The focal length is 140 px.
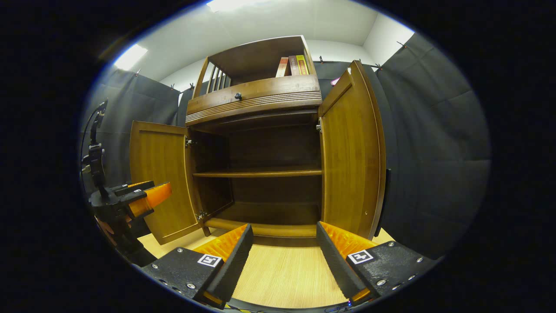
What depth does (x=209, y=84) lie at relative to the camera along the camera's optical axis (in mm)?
682

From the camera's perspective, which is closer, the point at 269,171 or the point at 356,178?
the point at 356,178

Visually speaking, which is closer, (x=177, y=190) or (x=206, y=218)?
(x=177, y=190)

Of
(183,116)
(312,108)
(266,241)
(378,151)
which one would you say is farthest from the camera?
(183,116)

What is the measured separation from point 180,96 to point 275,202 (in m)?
1.685

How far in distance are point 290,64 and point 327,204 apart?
0.780 meters

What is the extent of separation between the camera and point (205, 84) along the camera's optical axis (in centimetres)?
106.7

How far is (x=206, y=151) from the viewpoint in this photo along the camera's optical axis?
695mm

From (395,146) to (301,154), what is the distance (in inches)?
29.61

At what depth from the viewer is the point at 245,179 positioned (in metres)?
0.919

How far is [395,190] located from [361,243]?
111.4 cm

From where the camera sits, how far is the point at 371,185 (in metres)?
0.153

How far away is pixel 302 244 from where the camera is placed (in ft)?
1.727

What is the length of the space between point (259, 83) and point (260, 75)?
58.9 centimetres

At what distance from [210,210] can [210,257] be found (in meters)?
0.712

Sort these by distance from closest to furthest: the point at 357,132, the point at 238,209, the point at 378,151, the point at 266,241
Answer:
the point at 378,151, the point at 357,132, the point at 266,241, the point at 238,209

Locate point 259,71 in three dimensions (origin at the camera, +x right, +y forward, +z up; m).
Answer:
(-0.150, 0.867, 0.778)

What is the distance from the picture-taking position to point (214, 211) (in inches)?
27.15

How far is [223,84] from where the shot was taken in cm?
84.3

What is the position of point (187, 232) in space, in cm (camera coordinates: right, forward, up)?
(-41.0, 44.2, -37.0)

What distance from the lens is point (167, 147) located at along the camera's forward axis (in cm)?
42.2

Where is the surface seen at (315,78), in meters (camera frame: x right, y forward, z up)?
(0.135, 0.426, 0.342)

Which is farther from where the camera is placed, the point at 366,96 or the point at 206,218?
the point at 206,218
